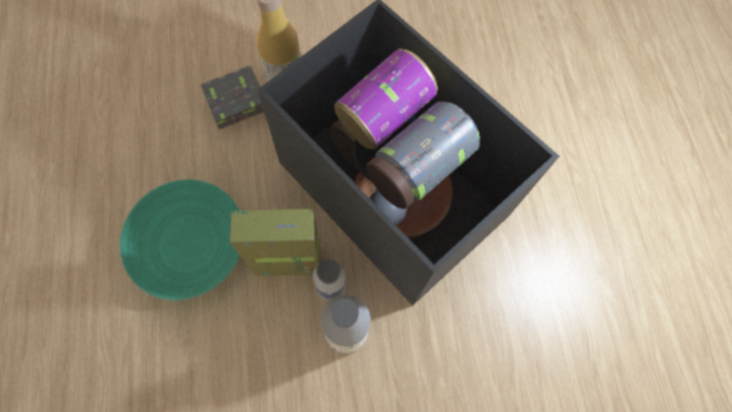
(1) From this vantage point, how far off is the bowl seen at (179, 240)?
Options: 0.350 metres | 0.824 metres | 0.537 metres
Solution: 0.824 metres
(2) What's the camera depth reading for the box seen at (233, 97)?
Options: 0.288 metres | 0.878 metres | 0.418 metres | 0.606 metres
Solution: 0.878 metres
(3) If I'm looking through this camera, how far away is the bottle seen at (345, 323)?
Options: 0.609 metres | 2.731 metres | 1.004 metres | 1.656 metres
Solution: 0.609 metres
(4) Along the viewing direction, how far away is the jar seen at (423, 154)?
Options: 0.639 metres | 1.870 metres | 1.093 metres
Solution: 0.639 metres
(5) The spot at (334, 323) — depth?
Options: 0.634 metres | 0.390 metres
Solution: 0.634 metres
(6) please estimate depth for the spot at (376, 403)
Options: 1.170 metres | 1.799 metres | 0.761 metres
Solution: 0.761 metres
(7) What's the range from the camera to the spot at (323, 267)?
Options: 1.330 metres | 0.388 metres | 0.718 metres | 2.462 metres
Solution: 0.718 metres
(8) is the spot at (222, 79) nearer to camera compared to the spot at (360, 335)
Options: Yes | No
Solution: No
